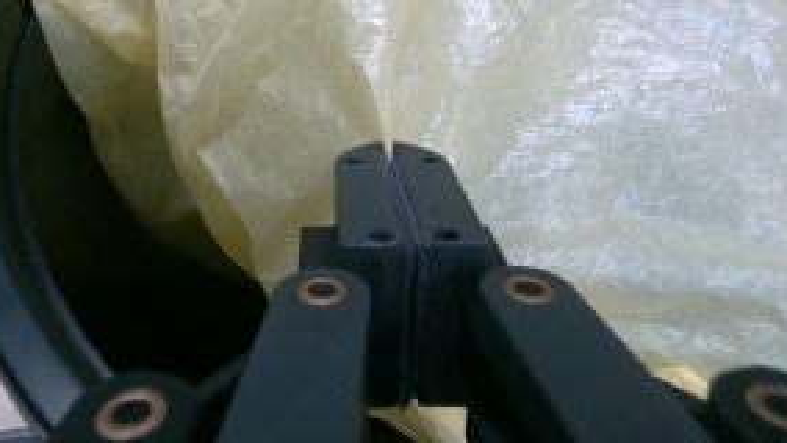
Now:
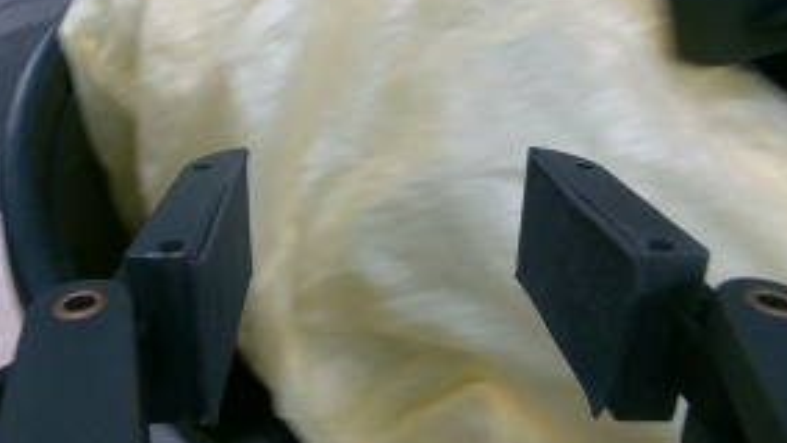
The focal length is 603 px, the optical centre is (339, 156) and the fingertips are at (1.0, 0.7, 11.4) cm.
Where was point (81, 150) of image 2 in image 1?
[52, 89]
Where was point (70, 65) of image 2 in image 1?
out of view
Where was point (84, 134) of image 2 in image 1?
[54, 67]
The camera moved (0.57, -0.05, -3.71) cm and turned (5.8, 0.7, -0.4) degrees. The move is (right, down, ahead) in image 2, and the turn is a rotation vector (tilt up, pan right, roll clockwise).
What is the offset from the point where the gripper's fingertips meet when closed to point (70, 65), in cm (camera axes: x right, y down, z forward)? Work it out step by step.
In image 1: out of view, so can't triangulate
Depth ≈ 18.3 cm
Right of the camera = (x - centre x) * depth / focal length = (70 - 339) * 18.3 / 603 = -8.2 cm
Down from the camera = (y - centre y) * depth / focal length = (65 - 156) * 18.3 / 603 = -2.8 cm
Offset = (right, down, depth) - fingertips = (-8.2, -2.8, 18.3) - (1.0, 0.7, 11.4) = (-9.2, -3.5, 6.9) cm
Would closing now pinch that exact spot? no
